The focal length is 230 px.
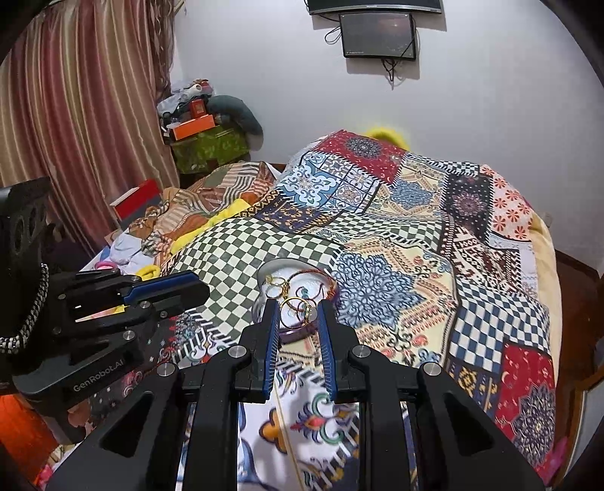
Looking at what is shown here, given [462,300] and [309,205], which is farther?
[309,205]

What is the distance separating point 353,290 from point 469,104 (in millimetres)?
1279

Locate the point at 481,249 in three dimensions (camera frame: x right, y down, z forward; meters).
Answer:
(0.343, -0.001, 0.326)

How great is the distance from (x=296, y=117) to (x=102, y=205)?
1.517 meters

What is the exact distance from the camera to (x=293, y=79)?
120.3 centimetres

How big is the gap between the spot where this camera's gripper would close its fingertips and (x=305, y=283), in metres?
0.143

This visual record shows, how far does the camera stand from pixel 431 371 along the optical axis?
0.202 feet

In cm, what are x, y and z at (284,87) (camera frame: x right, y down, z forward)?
(-6.4, -107.0, 127.4)

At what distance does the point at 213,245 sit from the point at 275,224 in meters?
0.108

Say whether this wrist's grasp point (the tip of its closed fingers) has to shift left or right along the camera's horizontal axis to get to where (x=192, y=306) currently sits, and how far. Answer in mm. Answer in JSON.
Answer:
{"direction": "left", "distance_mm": 68}

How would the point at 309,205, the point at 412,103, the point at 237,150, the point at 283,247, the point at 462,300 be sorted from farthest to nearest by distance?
the point at 237,150 → the point at 412,103 → the point at 309,205 → the point at 283,247 → the point at 462,300

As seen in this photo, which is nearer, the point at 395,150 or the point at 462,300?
the point at 462,300

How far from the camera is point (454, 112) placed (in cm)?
86.5

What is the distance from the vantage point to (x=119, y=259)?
0.671m

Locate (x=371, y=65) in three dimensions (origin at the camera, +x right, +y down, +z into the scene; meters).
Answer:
(0.425, -1.015, 0.935)

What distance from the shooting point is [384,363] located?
70mm

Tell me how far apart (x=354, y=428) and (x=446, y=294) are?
17.6 centimetres

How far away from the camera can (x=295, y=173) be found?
531 millimetres

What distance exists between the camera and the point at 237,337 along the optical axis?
25.2cm

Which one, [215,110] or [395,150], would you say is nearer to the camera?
[395,150]

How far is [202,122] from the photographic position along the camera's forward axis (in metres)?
1.264

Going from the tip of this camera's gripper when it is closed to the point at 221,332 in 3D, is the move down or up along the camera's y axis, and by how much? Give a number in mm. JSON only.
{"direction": "down", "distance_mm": 62}

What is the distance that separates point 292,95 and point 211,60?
0.820m

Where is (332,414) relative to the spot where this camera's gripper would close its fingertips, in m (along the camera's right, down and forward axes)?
(0.030, 0.098, 0.025)

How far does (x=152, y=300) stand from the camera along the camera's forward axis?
0.125 meters

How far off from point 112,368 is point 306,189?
0.502m

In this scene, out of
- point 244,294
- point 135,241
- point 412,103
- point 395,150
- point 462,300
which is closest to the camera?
point 462,300
